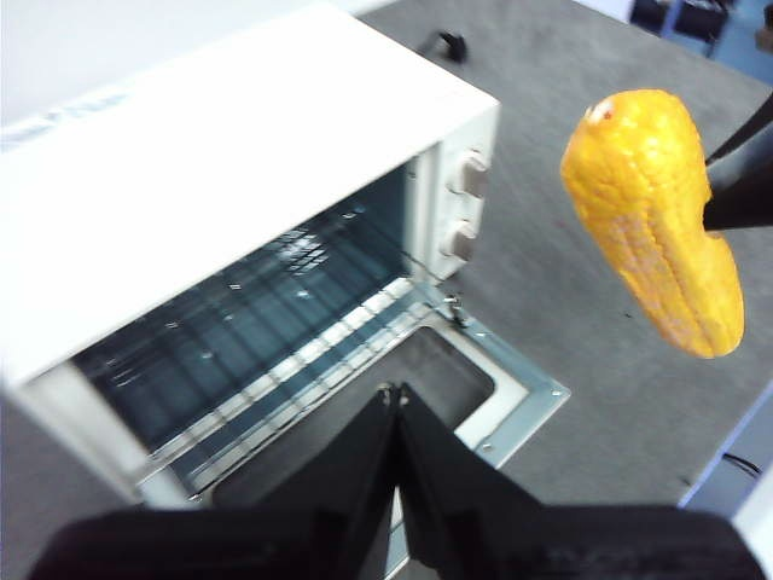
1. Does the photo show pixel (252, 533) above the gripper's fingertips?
no
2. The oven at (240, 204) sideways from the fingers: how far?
9.6 centimeters to the left
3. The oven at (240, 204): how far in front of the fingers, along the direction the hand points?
22.9 centimeters
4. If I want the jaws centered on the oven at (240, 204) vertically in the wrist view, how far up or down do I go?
0.3 centimeters up
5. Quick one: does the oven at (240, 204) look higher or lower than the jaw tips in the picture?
higher
